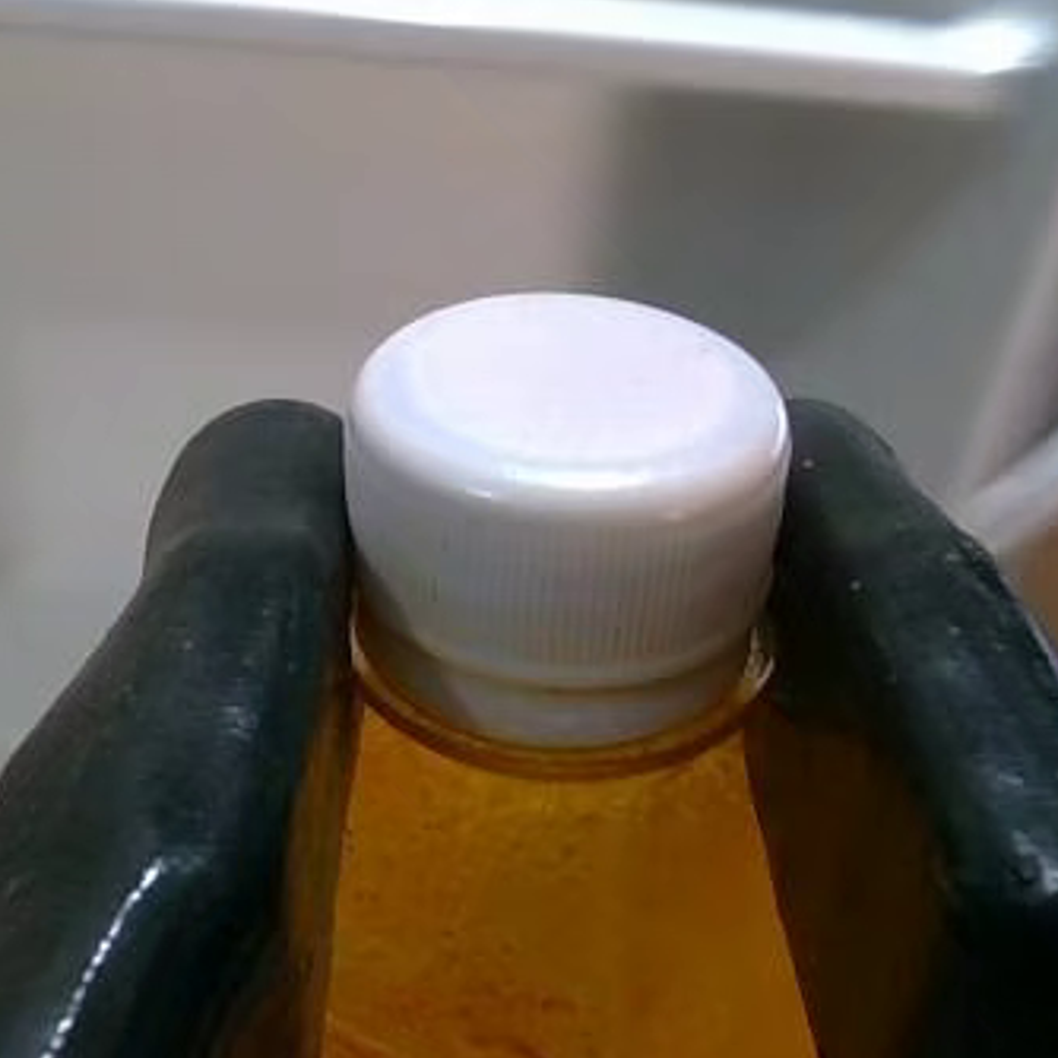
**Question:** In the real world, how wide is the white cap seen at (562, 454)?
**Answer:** 2.6 centimeters

